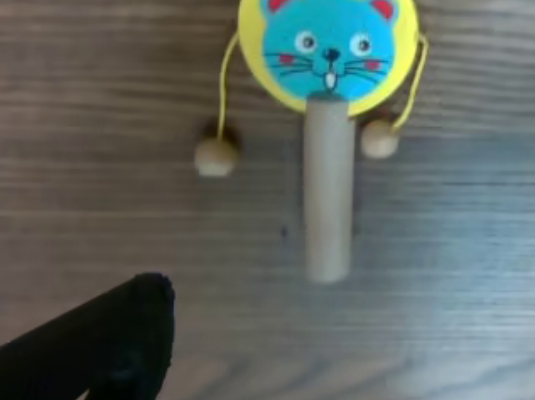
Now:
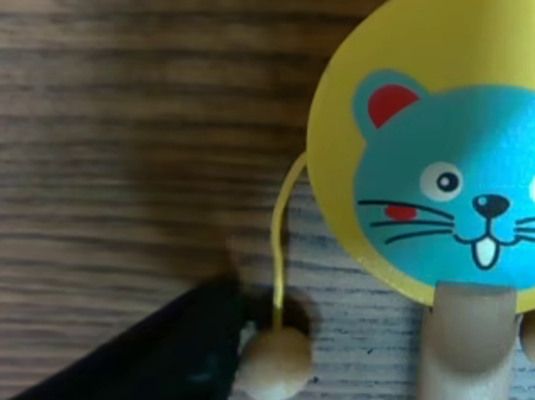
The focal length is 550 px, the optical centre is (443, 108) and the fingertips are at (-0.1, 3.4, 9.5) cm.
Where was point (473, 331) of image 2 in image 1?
[326, 122]
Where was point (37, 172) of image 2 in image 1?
[94, 49]
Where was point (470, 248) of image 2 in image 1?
[322, 79]
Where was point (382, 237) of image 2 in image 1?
[277, 73]
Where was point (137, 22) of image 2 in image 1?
out of view
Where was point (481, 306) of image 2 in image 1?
[330, 110]
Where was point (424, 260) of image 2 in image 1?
[299, 86]
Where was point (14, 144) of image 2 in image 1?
[82, 32]
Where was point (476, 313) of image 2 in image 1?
[328, 113]
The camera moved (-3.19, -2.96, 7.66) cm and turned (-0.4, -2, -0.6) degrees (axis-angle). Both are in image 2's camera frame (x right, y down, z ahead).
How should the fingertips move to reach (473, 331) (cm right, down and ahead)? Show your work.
Match in image 1: (326, 122)
Lens distortion: small
Without the rotation = (326, 122) rotated by (0.4, 2, 0.6) degrees = (346, 117)
Parallax in y = 117 − 331 = -214 px
Pixels from centre = 117 − 108 = 9 px
Depth = (focal length × move down − pixels from centre × move ahead) ÷ parallax = (550 × (-2.96) − 9 × 7.66) ÷ (-214) = (-1628 − 68.94) ÷ (-214) = -1696.94 ÷ (-214) = 7.9 cm
Right of the camera = (x − centre x) × depth ÷ focal length = (473 − 443) × 7.9 ÷ 550 = 0.4 cm
Down from the camera = (y − centre y) × depth ÷ focal length = (331 − 108) × 7.9 ÷ 550 = 3.2 cm
From the fingertips = (right, down, depth) − fingertips = (0.4, 3.2, 7.9) − (-0.1, 3.4, 9.5) = (0.5, -0.2, -1.6) cm
Would the fingertips close on that exact spot? yes
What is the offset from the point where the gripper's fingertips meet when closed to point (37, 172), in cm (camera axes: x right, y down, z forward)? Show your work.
Match in image 1: (94, 49)
Lens distortion: small
Without the rotation = (94, 49) rotated by (0.4, 2, 0.6) degrees = (121, 43)
Parallax in y = 43 − 172 = -129 px
Pixels from centre = 43 − 108 = -65 px
Depth = (focal length × move down − pixels from centre × move ahead) ÷ parallax = (550 × (-2.96) − (-65) × 7.66) ÷ (-129) = (-1628 − (-497.9)) ÷ (-129) = -1130.1 ÷ (-129) = 8.8 cm
Right of the camera = (x − centre x) × depth ÷ focal length = (37 − 443) × 8.8 ÷ 550 = -6.5 cm
Down from the camera = (y − centre y) × depth ÷ focal length = (172 − 108) × 8.8 ÷ 550 = 1.0 cm
From the fingertips = (right, down, depth) − fingertips = (-6.5, 1.0, 8.8) − (-0.1, 3.4, 9.5) = (-6.4, -2.4, -0.7) cm
Would the fingertips close on that exact spot? no
